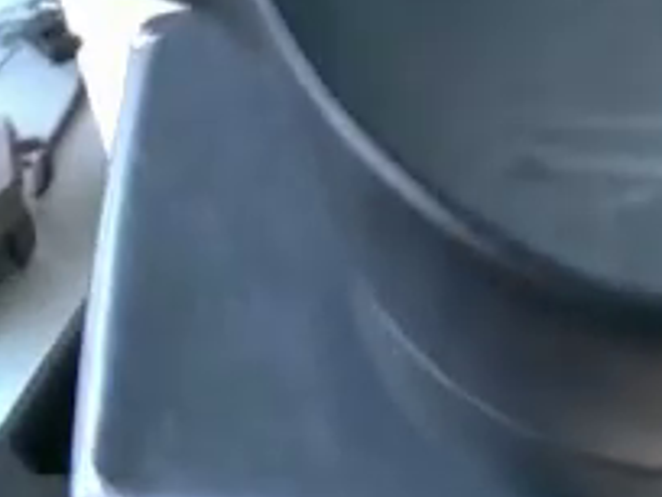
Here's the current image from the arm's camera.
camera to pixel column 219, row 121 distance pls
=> approx. 81 mm
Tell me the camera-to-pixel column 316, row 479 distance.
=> approx. 72 mm
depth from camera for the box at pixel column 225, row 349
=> approx. 75 mm
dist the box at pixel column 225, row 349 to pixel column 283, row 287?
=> approx. 6 mm
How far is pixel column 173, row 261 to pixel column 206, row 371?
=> approx. 8 mm
